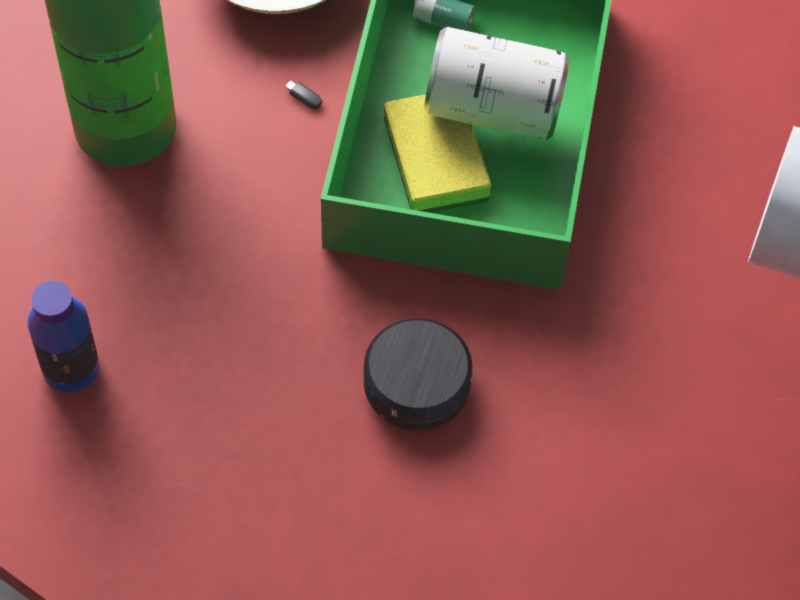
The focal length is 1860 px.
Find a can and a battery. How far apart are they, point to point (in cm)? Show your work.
Can: pixel (417, 374), depth ≈ 144.0 cm
Battery: pixel (445, 13), depth ≈ 163.1 cm
Offset in the image plane ≈ 31.0 cm
Depth offset = 163.1 - 144.0 = 19.1 cm
Total distance = √(offset in the image plane² + depth offset²) = √(31.0² + 19.1²) = 36.4 cm
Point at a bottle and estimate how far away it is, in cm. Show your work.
Location: (62, 338)
Edge pixels: (33, 343), (91, 329)
Apparent size = √((91 - 33)² + (343 - 329)²) = 60 px
Actual size ≈ 4.5 cm
Depth = focal length · actual size / apparent size = 1860 · 4.5 / 60 = 139.5 cm
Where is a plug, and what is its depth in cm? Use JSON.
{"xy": [304, 94], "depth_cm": 160.5}
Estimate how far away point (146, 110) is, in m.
1.519
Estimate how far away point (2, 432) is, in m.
1.446
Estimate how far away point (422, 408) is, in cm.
142.6
